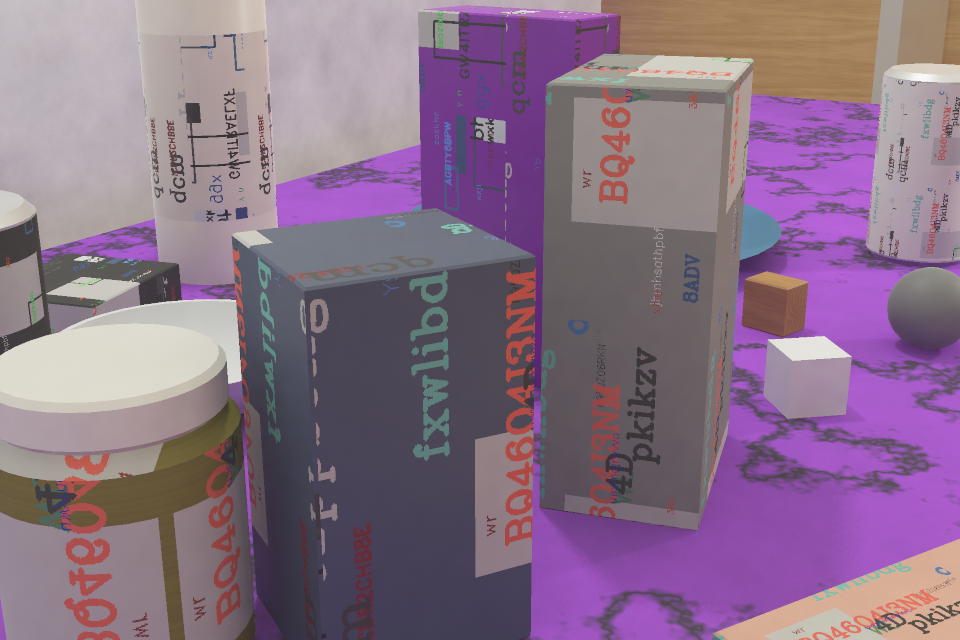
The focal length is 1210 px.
**Question:** What depth would a depth sensor at the camera report for the block at (x=807, y=377)? Answer in inches. Round it. Reply in plain English.
**Answer:** It's about 21 in away.

**Question:** Say whether the spot at pixel (x=350, y=360) is located less than 10 in from the camera that shot this. (yes/no)
**Answer:** no

**Question:** how far is it the box at (x=640, y=282) to the block at (x=807, y=377)
Answer in inches. Round it. Reply in plain English.
**Answer:** ~6 in

**Question:** depth of the can at (x=917, y=168)
Answer in inches. Round it. Reply in plain English.
**Answer:** 30 in or so.

**Question:** The can at (x=917, y=168) from the spot at pixel (x=111, y=431), distance? Answer in inches. Round it. Reply in plain English.
**Answer:** ~23 in

**Question:** Estimate how far from the lens the box at (x=640, y=282) is. Answer in inches. Round it. Reply in plain English.
**Answer:** Looks like 17 in.

**Question:** Tell me the distance from the viewpoint to the spot at pixel (x=695, y=129). Answer in inches. Round it. Reply in plain English.
**Answer:** It's 16 in away.

**Question:** Between the spot at pixel (x=655, y=566) and the spot at pixel (x=111, y=431), what's closest to the camera? Reply in plain English.
**Answer:** The spot at pixel (x=111, y=431) is in front.

